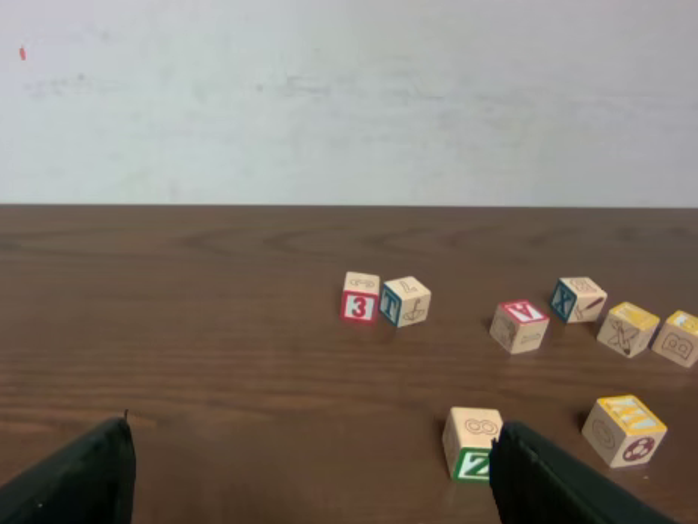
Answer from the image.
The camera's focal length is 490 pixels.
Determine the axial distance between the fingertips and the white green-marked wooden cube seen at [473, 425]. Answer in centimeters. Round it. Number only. 15
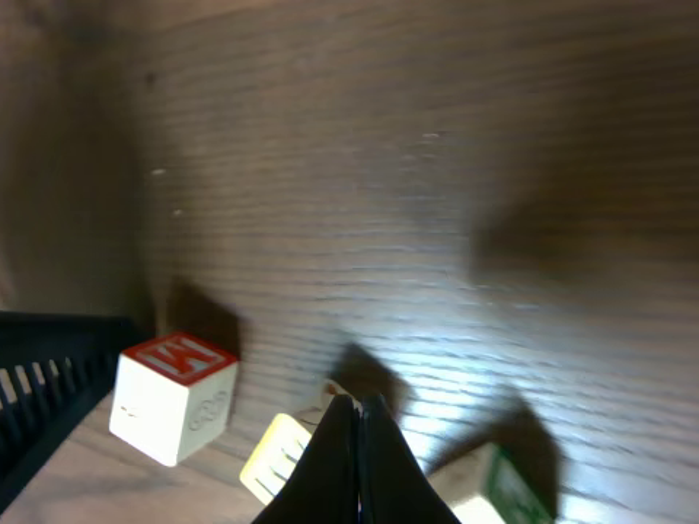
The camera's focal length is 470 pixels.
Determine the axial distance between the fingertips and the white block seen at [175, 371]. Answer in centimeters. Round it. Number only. 5
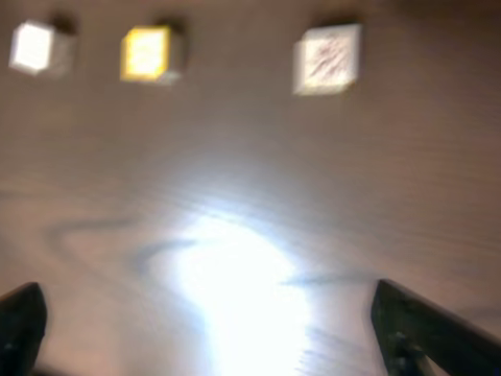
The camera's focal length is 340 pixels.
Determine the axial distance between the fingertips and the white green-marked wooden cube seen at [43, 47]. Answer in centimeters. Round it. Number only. 21
